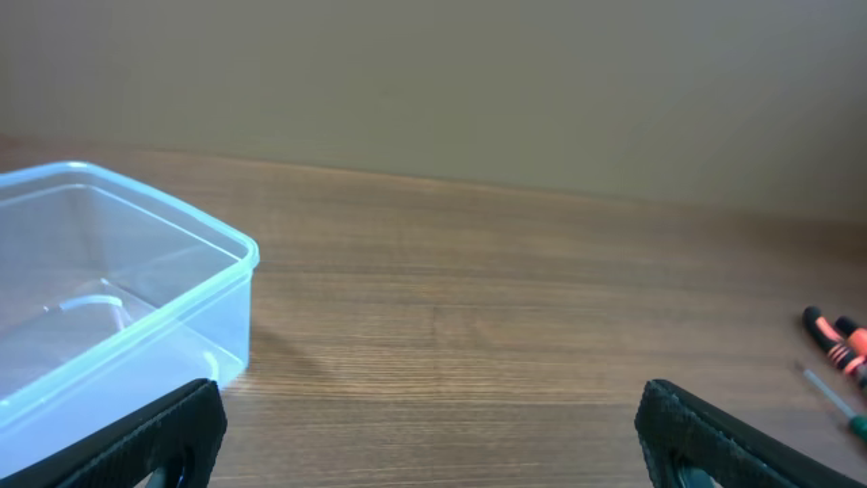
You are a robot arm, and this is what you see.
How far is the container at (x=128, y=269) in front of your fingers, counting only the gripper's forward direction?
A) 37.7cm
B) 22.2cm
Answer: B)
On which side, left or right, of the fingers is the container?
A) right
B) left
Answer: B)
